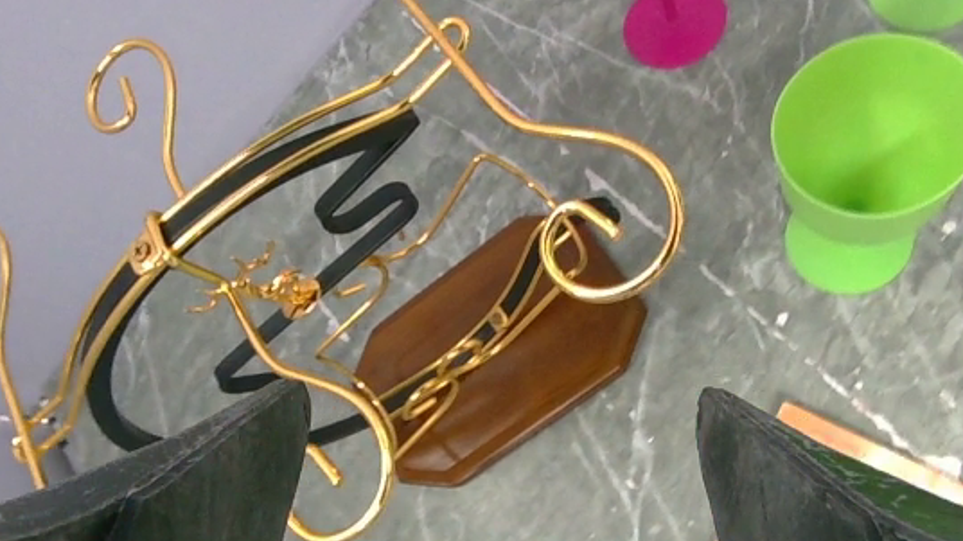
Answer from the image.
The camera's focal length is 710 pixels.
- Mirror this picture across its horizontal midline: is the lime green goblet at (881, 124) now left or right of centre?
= right
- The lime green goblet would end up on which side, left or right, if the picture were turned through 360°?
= right
